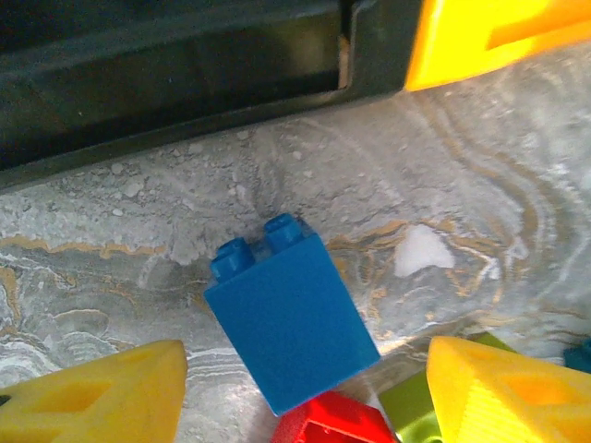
Is the strip of image to the left of the black bin @ (175,77) narrower than the strip to its right?

yes

If this photo were rotated 180 degrees, which side would the black bin @ (175,77) be on, right or left?

right

Turn the image a quarter turn counterclockwise. Which of the blue brick @ (291,309) or the red brick @ (332,426) would then be further left?

the blue brick

